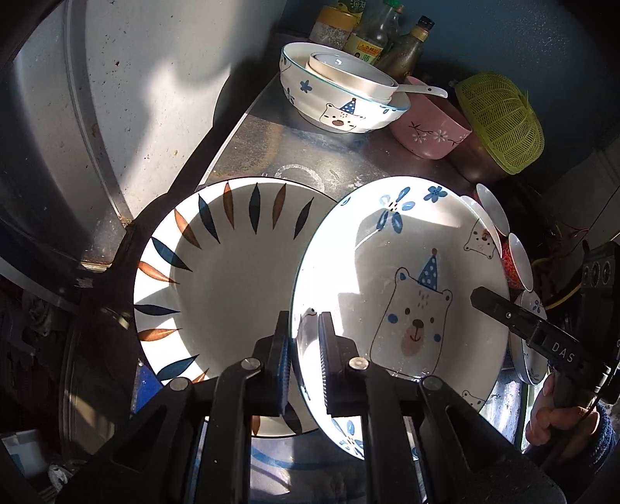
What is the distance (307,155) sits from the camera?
272mm

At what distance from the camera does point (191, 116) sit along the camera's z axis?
0.723 ft

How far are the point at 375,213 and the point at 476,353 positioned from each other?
14.4 centimetres

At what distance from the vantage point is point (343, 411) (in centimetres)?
6.7

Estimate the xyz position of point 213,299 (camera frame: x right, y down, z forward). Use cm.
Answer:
(-7.2, 3.0, 16.7)

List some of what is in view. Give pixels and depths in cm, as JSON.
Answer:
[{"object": "bear plate", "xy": [387, 279], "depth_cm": 15.2}]

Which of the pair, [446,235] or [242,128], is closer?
[446,235]

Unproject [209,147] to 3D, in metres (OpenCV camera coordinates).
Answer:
(-0.148, -0.165, 0.306)

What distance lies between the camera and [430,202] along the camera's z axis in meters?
0.153

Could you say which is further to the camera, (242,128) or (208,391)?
(242,128)

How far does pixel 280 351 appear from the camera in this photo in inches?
3.40

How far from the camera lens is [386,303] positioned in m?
0.147

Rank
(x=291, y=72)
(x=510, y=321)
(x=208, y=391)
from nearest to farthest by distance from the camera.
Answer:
1. (x=208, y=391)
2. (x=510, y=321)
3. (x=291, y=72)

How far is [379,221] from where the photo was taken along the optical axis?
151 millimetres

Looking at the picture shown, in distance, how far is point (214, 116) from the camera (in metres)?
0.291

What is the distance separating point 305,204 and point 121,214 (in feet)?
0.572

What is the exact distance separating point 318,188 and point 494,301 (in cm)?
20.7

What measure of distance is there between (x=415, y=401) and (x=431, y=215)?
0.445ft
